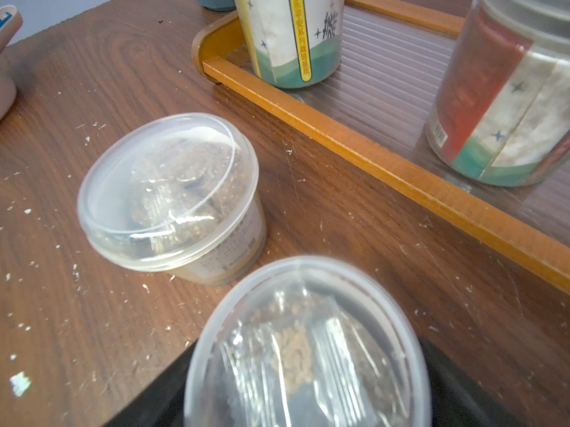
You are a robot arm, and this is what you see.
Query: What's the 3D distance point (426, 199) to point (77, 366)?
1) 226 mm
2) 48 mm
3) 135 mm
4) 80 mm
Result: 1)
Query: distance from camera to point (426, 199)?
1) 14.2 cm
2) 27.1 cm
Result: 1)
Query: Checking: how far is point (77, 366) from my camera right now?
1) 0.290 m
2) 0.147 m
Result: 2)
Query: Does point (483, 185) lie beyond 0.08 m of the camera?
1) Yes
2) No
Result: 1)
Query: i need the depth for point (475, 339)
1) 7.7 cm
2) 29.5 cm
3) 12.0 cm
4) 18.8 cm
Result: 3)
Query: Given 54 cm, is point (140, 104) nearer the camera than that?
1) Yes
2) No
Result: 1)
